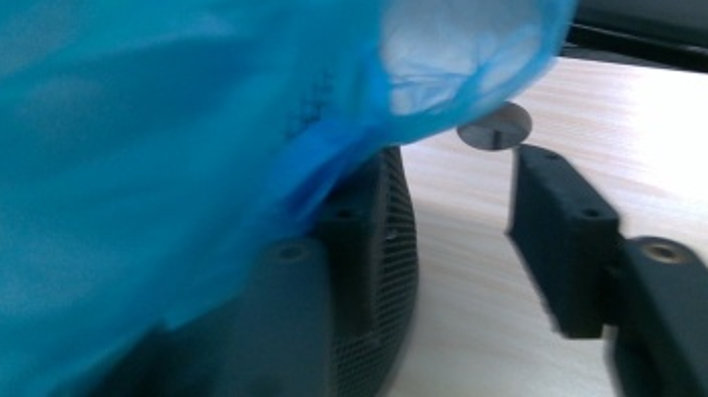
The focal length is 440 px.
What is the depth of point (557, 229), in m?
0.08
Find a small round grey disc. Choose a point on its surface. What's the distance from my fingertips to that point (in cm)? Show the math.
Where the fingertips would meet: at (444, 179), depth ~ 11.2 cm
Small round grey disc: at (498, 126), depth ~ 29.3 cm
Forward = object depth - fingertip depth = 29.3 - 11.2 = 18.1 cm
Right of the fingertips ~ 5.0 cm
Down from the fingertips ~ -2.4 cm
Distance = sqrt(forward**2 + right**2 + down**2) = sqrt(18.1**2 + 5.0**2 + (-2.4)**2) = 18.9 cm
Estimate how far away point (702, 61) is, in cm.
71.2
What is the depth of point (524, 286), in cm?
21.0
